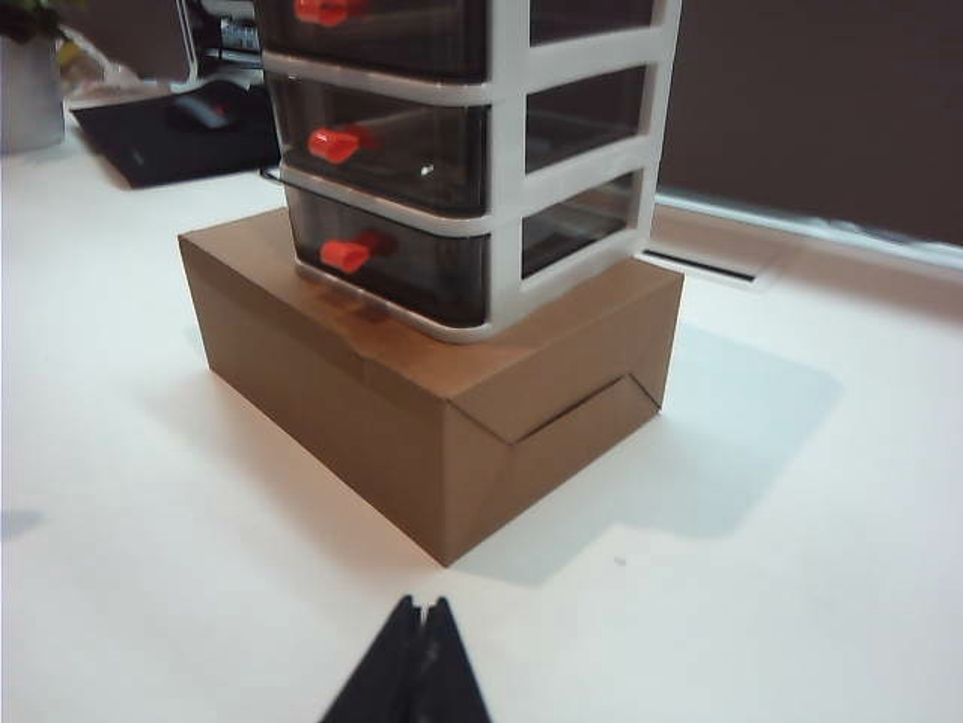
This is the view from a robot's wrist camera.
Question: How far does the TCP still need to travel forward to reach the level of the drawer at column 416, row 154?
Answer: 21.8 centimeters

Question: How far does the drawer at column 416, row 154 sit to either side of the jaws?
Answer: 2.6 centimeters left

